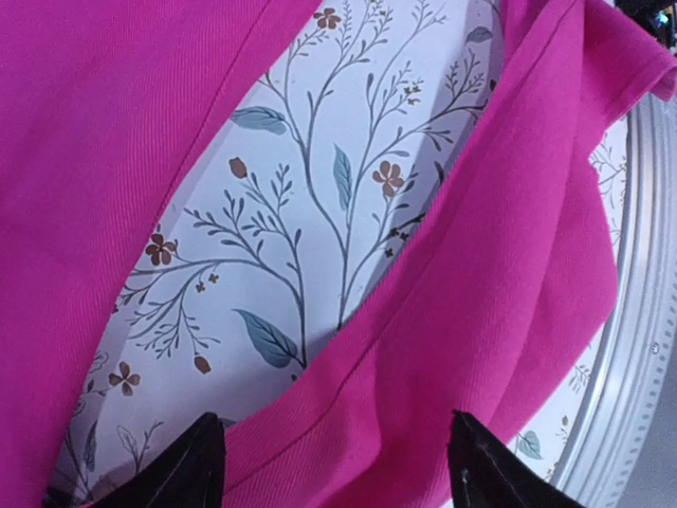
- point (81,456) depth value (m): 0.120
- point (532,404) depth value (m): 0.156
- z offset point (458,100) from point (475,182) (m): 0.033
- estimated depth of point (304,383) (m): 0.141
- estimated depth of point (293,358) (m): 0.147
